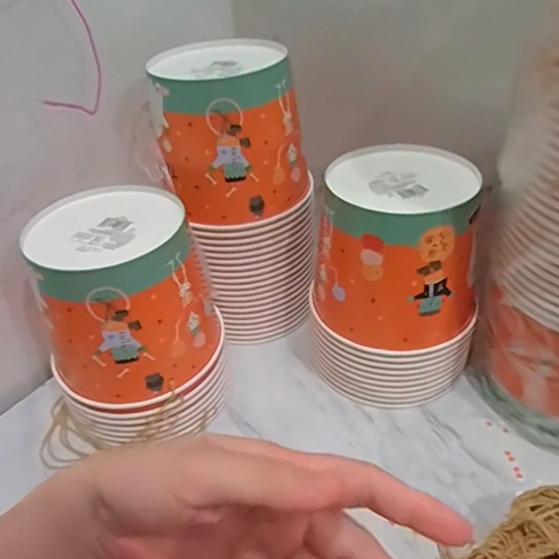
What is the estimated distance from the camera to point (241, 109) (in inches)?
17.45

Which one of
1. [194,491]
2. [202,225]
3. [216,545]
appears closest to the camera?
[194,491]

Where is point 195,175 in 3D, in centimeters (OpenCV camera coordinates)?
(-7.6, -9.5, 47.6)

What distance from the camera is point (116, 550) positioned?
0.786ft

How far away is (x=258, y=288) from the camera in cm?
55.2

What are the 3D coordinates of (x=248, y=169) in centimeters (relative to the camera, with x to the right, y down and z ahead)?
(-2.8, -10.0, 47.3)

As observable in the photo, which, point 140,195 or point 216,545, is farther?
point 140,195

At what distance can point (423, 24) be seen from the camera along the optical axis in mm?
525

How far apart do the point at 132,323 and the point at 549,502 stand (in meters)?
0.327

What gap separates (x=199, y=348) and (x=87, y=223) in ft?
0.474

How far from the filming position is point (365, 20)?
0.547 meters

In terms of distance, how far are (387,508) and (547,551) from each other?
16.4 centimetres

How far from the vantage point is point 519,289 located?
0.400 meters

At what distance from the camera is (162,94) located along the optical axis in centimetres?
44.9

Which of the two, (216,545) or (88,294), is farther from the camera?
(88,294)

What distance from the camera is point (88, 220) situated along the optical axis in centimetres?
44.8

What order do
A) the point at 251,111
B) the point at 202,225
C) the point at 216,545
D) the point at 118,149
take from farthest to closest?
the point at 118,149 → the point at 202,225 → the point at 251,111 → the point at 216,545

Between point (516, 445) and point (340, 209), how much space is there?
26.5cm

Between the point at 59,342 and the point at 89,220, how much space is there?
0.348ft

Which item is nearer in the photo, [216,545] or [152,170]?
[216,545]

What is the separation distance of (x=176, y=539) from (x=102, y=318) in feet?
0.670

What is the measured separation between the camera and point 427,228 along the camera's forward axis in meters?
0.399

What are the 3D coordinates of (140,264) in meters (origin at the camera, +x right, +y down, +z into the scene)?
(-0.104, -0.011, 0.389)
